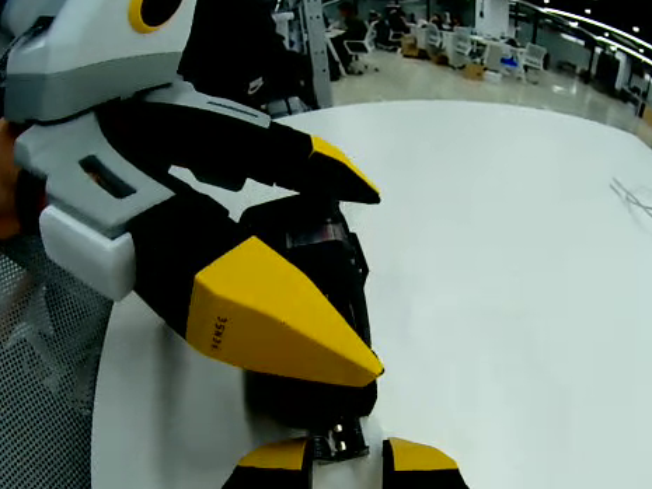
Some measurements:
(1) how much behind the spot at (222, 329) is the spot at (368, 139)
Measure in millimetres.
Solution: Subtracting the depth of the spot at (222, 329) from that of the spot at (368, 139) gives 277 mm.
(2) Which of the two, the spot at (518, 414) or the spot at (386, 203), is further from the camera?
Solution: Between the spot at (386, 203) and the spot at (518, 414), the one that lies farther from the camera is the spot at (386, 203).
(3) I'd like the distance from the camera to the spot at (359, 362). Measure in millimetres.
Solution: In camera coordinates, the spot at (359, 362) has a depth of 64 mm.
